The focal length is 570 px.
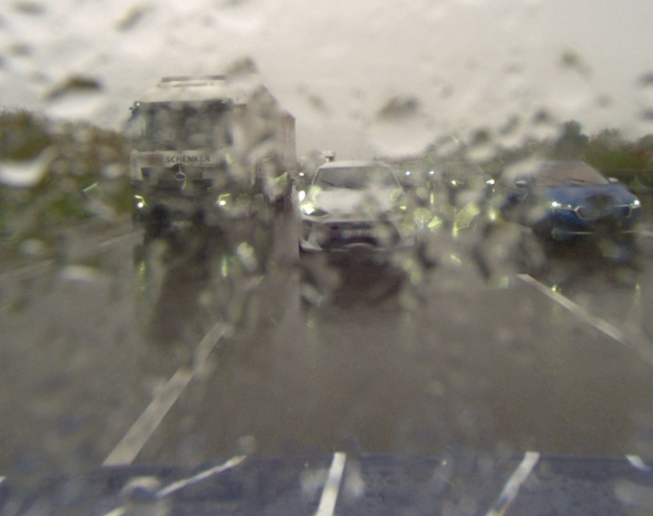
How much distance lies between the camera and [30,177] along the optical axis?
22.7 meters

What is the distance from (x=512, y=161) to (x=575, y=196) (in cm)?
1842

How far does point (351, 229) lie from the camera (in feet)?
27.0

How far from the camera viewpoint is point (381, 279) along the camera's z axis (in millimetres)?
8367

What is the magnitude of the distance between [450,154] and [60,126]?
83.2 feet

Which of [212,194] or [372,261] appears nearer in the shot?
[372,261]

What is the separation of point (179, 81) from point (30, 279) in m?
7.77

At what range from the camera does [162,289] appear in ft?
26.6

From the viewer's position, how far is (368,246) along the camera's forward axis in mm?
8278

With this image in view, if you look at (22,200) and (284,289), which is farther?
(22,200)

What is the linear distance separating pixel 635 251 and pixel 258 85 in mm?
10208

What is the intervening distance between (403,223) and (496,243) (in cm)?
317

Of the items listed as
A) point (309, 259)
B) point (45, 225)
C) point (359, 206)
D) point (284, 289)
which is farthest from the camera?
point (45, 225)

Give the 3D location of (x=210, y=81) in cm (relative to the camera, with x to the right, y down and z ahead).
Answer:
(-315, -481, 1507)

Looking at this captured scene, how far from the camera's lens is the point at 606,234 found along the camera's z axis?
9.68m

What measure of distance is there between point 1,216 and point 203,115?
33.4ft

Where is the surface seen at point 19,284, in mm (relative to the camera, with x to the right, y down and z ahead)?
(-4597, 350, 8830)

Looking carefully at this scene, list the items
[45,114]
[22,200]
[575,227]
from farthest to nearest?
[45,114] > [22,200] > [575,227]

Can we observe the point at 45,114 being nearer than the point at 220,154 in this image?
No

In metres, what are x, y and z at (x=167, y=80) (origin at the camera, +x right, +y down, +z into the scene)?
(-4.33, -4.85, 15.11)

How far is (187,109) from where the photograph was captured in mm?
12673

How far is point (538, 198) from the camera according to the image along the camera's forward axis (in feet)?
34.0

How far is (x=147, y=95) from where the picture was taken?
12.9 meters
